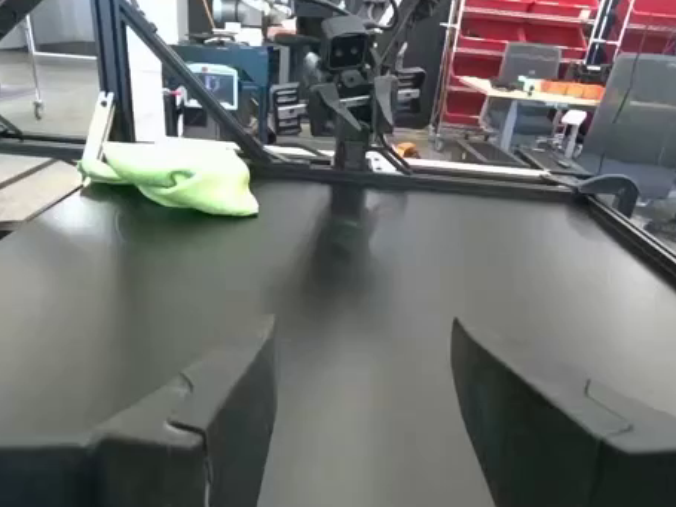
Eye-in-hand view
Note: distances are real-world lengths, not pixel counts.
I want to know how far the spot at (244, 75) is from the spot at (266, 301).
Approximately 232.5cm
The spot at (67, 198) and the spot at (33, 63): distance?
Approximately 513.7cm
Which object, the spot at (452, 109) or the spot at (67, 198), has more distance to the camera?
The spot at (452, 109)
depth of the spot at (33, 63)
Approximately 461.4cm
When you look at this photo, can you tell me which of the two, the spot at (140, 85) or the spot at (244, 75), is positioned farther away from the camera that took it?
The spot at (244, 75)
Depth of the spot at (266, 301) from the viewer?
Approximately 43.4cm
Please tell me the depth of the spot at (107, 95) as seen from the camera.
Approximately 69.4cm
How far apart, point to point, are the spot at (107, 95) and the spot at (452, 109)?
Approximately 314.0cm
